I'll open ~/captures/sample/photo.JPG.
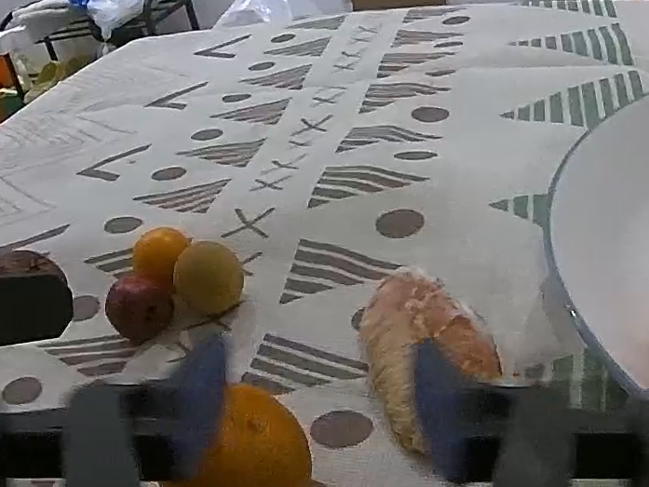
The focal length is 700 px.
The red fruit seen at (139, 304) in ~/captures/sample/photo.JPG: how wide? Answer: 2.5 centimetres.
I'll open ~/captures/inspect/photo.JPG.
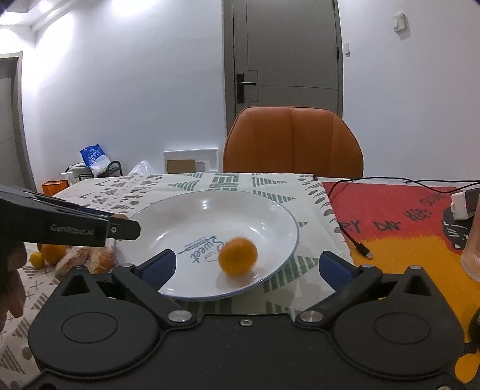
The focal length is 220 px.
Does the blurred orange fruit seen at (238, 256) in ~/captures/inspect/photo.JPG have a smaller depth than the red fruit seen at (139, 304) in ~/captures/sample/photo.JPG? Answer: Yep.
